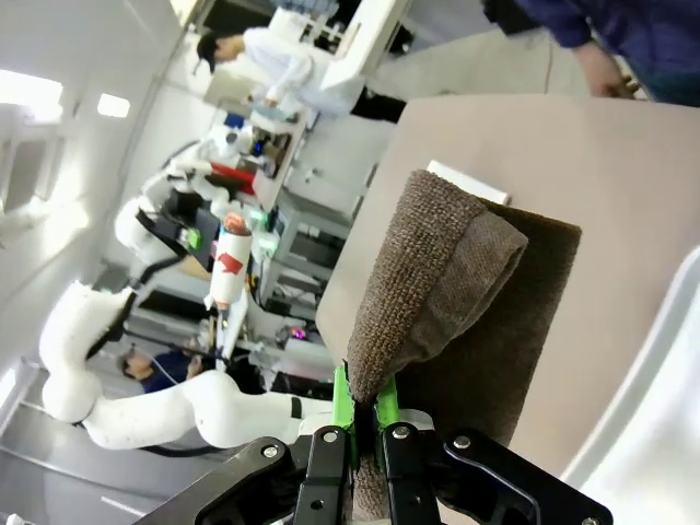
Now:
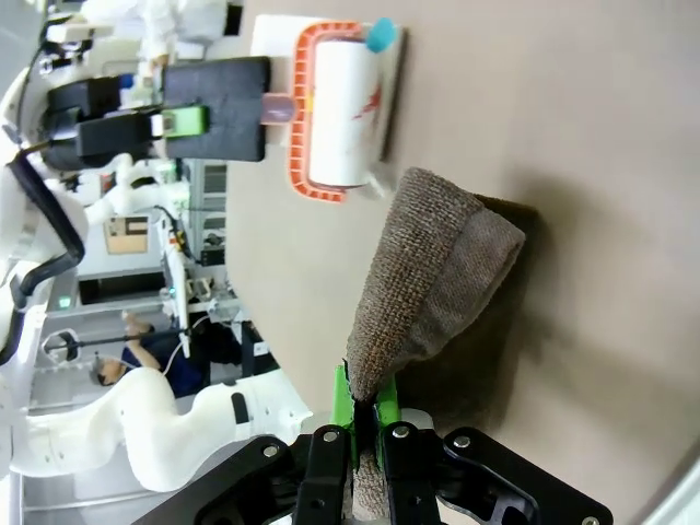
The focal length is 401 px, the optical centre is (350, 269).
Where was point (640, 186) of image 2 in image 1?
[595, 299]
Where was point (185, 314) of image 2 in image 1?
[231, 346]
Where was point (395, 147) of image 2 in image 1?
hidden
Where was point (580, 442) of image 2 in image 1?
[545, 425]
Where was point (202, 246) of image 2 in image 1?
[270, 295]
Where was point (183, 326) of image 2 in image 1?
[225, 355]
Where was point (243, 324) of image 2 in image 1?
[278, 374]
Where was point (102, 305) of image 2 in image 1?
[142, 312]
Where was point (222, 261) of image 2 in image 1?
[283, 313]
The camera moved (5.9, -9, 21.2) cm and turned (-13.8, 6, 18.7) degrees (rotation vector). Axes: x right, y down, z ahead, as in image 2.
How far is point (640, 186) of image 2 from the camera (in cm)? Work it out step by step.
In image 1: (595, 299)
Lens distortion: too large to triangulate
Estimated depth ≈ 14.4 cm
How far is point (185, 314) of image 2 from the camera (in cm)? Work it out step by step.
In image 1: (231, 346)
Lens distortion: too large to triangulate
Estimated depth ≈ 206.3 cm
